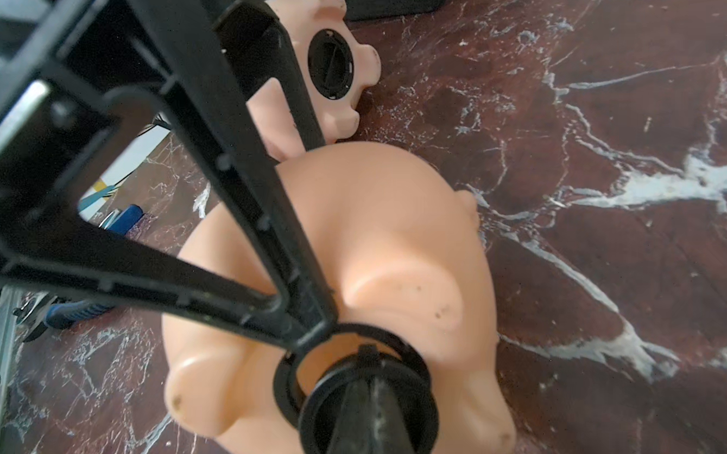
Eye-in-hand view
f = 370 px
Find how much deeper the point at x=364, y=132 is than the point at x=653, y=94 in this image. Around 4.2 inches, I think.
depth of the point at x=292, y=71 Depth: 6.2 inches.
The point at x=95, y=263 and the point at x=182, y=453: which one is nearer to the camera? Looks like the point at x=95, y=263.
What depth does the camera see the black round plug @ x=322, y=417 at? Depth: 3.7 inches.
